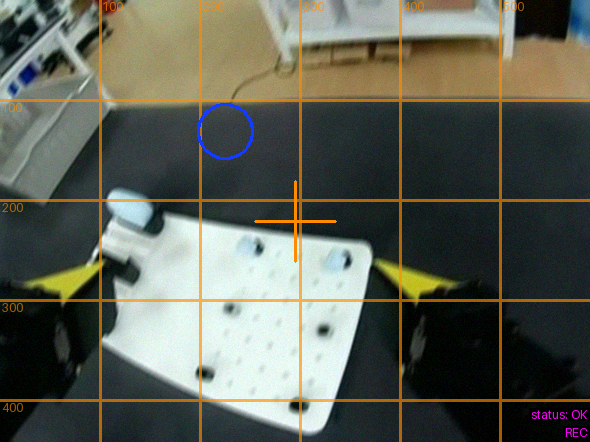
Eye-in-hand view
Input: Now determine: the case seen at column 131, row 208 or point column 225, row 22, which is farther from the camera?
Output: Point column 225, row 22
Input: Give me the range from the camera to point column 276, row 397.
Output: 0.24 meters
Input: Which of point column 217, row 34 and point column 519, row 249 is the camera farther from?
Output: Point column 217, row 34
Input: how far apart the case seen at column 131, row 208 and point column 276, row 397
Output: 0.21 meters
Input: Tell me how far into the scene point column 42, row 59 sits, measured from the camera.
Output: 2.92 meters
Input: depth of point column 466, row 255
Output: 0.26 meters
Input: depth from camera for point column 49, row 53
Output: 2.95 meters
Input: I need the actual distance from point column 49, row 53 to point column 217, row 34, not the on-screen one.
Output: 2.43 meters
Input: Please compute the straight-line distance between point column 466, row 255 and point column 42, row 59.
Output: 4.38 meters
